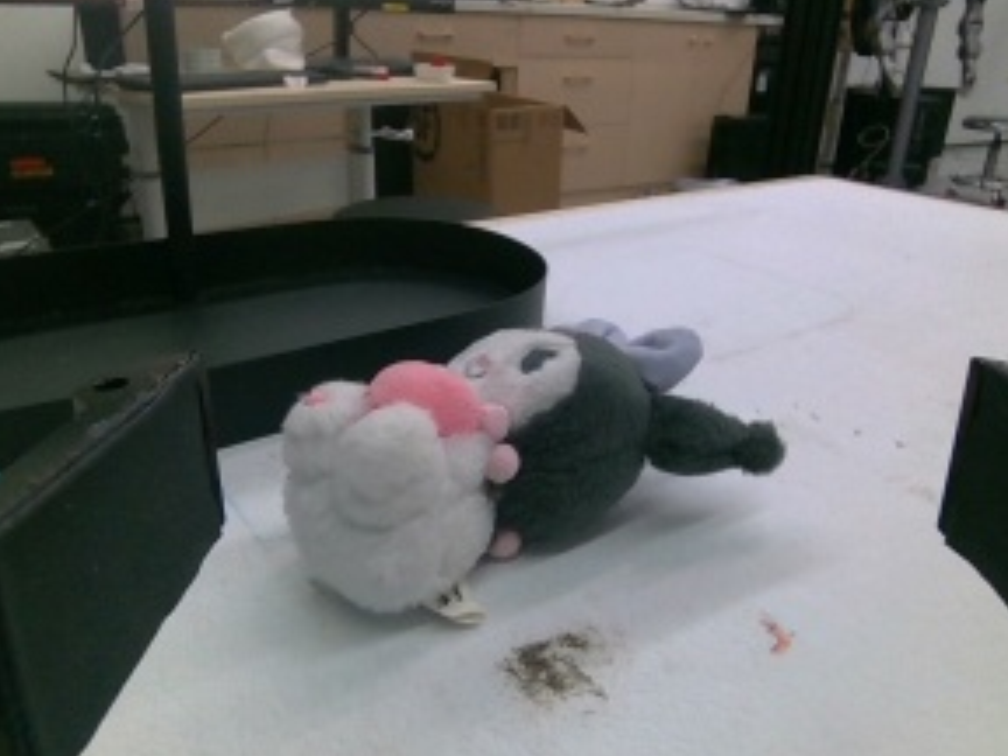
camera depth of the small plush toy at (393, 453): 0.17 m
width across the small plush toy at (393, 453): 0.06 m
